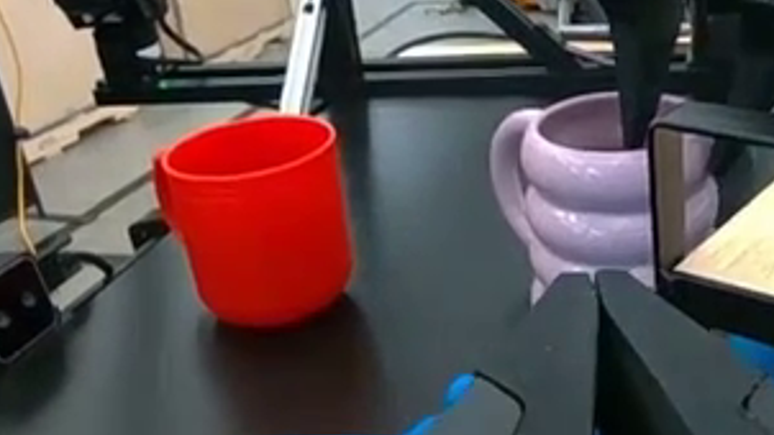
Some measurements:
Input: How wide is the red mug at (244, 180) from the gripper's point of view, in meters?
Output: 0.082 meters
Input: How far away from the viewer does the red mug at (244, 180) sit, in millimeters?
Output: 388 millimeters
